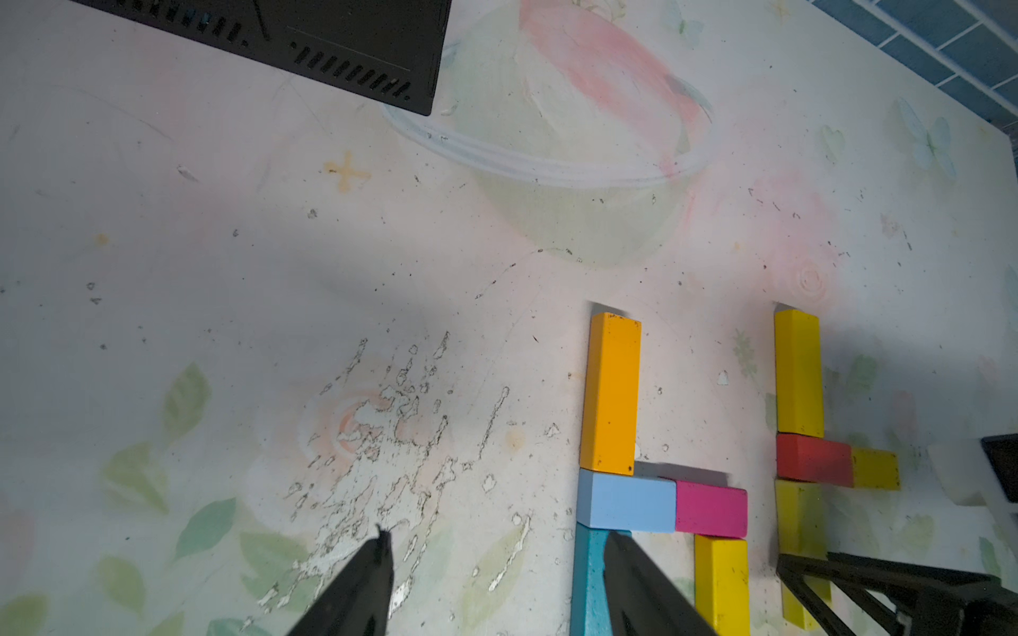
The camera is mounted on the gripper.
Q: I'd like to know the width of the yellow long block @ (613, 356). I need it in cm.
A: 3.2
